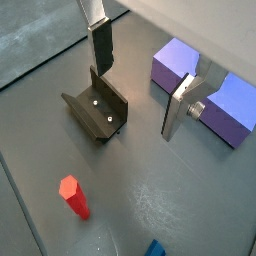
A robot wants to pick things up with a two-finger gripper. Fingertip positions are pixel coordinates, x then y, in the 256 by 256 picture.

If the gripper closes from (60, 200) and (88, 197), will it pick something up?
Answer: Yes

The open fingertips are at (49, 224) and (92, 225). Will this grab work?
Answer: No

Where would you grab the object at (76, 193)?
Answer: [[61, 213], [87, 183]]

